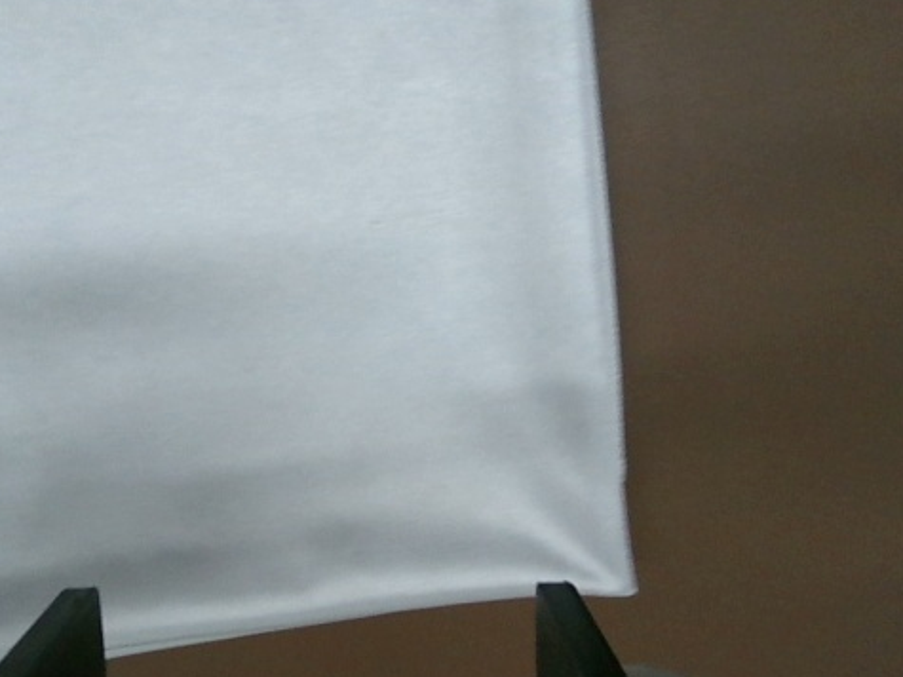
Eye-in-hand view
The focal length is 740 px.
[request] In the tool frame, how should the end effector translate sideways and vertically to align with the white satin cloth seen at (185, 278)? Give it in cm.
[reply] Left by 6 cm / up by 6 cm.
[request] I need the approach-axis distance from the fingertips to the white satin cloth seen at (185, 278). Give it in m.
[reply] Approximately 0.11 m.
